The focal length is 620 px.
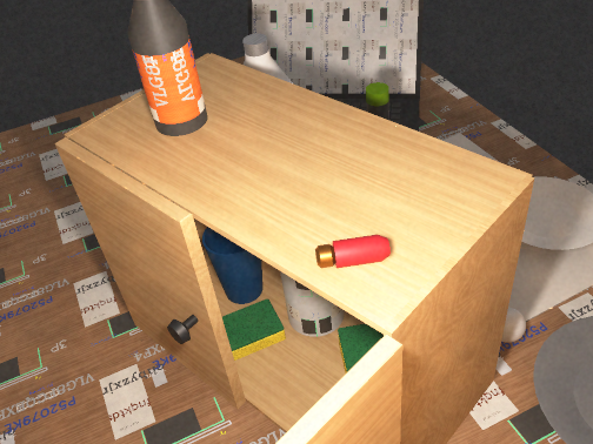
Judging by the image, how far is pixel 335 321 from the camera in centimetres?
79.0

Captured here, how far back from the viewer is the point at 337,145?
1.941ft

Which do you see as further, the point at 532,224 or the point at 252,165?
the point at 532,224

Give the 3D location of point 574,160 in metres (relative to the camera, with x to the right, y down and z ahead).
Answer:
(0.867, -0.192, 1.942)

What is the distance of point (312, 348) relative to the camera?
78.9 cm

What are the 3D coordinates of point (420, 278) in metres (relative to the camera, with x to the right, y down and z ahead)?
(0.092, 0.042, 0.459)

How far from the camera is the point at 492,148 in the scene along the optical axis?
1061 millimetres

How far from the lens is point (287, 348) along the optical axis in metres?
0.79

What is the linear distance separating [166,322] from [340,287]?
13.43 inches

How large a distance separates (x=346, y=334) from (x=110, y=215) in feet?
1.02

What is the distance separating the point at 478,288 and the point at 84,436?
1.628ft

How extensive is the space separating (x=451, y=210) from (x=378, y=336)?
0.933 ft

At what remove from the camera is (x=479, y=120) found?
1124 mm

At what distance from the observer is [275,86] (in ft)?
2.24

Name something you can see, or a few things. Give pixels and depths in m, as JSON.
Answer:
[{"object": "sponge", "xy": [253, 329], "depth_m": 0.787}, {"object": "plug", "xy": [353, 251], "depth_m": 0.461}, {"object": "plate", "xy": [562, 215], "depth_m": 0.917}, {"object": "cup", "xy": [234, 268], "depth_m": 0.792}]

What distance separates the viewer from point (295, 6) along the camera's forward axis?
1178mm
